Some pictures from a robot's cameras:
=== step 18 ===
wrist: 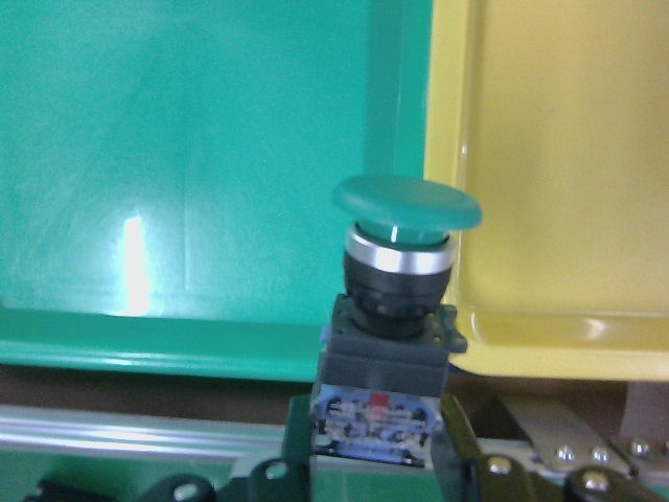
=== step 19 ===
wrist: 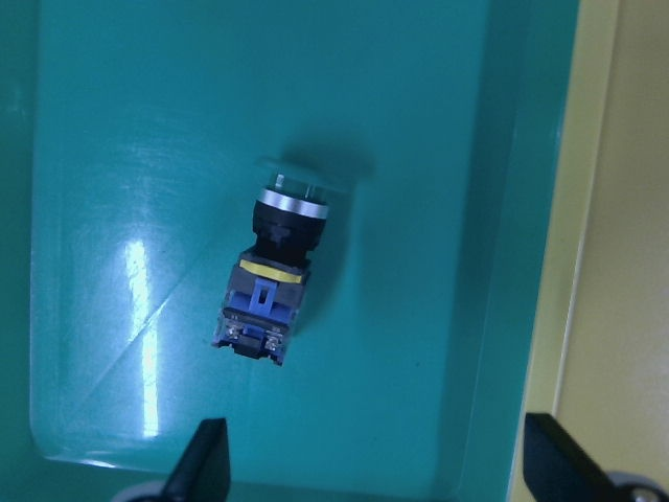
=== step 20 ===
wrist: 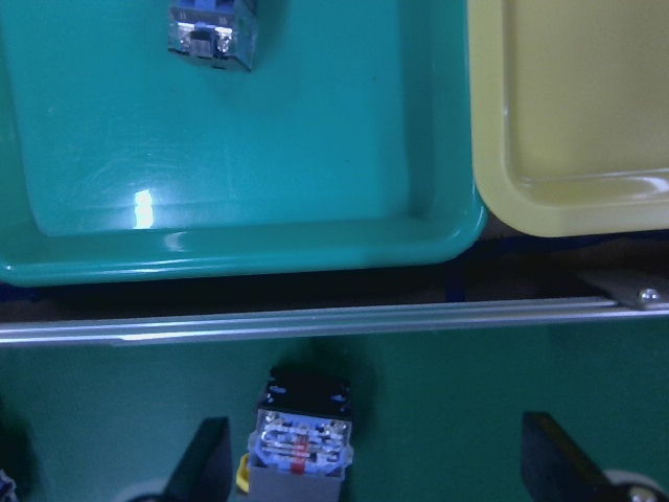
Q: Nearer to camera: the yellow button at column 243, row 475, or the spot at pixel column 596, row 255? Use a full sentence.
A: Comparing the yellow button at column 243, row 475 with the spot at pixel column 596, row 255, the nearer to the camera is the yellow button at column 243, row 475.
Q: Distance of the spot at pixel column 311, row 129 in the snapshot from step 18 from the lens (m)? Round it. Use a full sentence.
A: The spot at pixel column 311, row 129 in the snapshot from step 18 appears at a camera distance of 0.24 m.
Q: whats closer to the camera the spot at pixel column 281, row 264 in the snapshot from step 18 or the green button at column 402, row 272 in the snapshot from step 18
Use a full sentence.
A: From the camera's viewpoint, the closer of the spot at pixel column 281, row 264 in the snapshot from step 18 and the green button at column 402, row 272 in the snapshot from step 18 is the green button at column 402, row 272 in the snapshot from step 18.
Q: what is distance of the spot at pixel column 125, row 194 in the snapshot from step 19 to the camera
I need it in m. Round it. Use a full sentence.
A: From where the picture was taken, the spot at pixel column 125, row 194 in the snapshot from step 19 is about 0.22 m away.
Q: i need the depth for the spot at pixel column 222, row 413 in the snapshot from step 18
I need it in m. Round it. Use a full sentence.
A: The distance from the camera to the spot at pixel column 222, row 413 in the snapshot from step 18 is 0.27 m.
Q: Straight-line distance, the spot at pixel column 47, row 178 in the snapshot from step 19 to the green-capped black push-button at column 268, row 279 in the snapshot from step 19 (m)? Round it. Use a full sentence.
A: The green-capped black push-button at column 268, row 279 in the snapshot from step 19 lies at a distance from the spot at pixel column 47, row 178 in the snapshot from step 19 of about 0.11 m.
